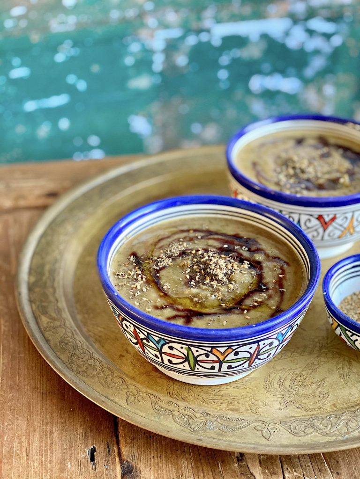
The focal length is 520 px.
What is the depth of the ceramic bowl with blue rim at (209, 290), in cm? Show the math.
Endpoints: (97, 268), (321, 268)
True size: about 13.5 cm
Apparent size = 321 - 97 = 224 px
Distance = focal length * true size / apparent size = 520 * 13.5 / 224 = 31.3 cm
